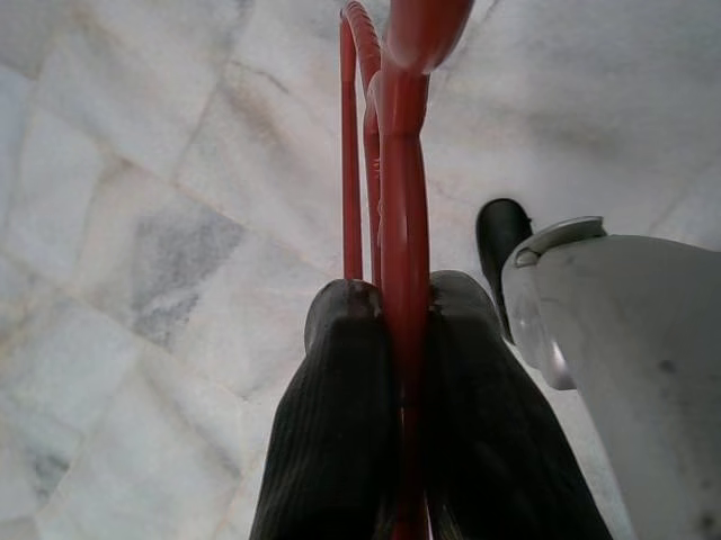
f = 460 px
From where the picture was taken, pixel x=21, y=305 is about 80 cm away.
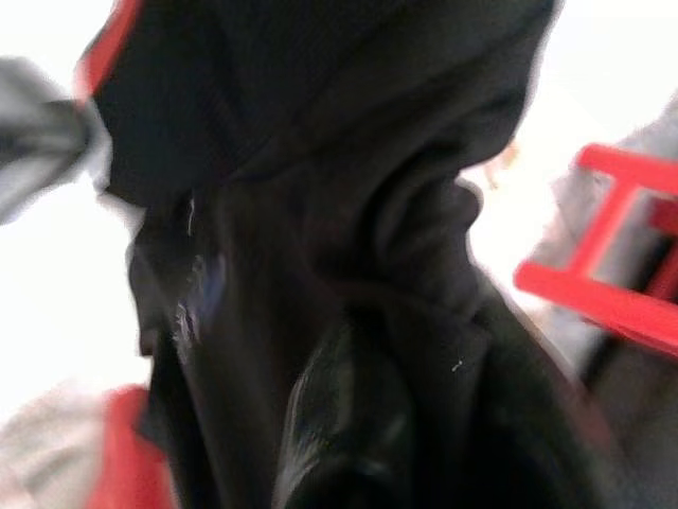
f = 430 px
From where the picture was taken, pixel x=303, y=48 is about 7 cm away.
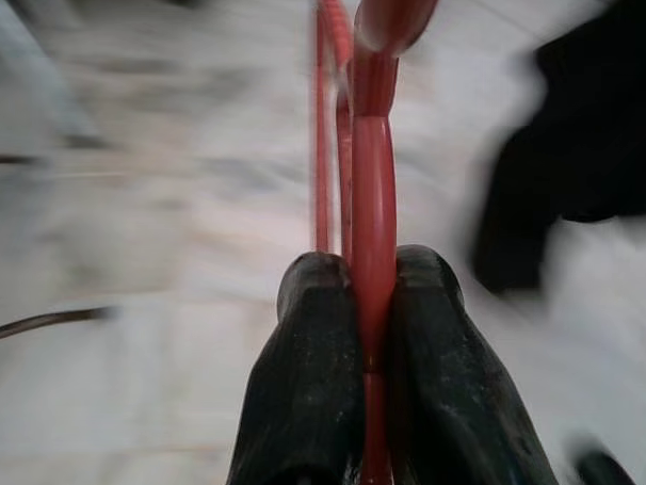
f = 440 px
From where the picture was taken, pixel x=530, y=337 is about 79 cm away.
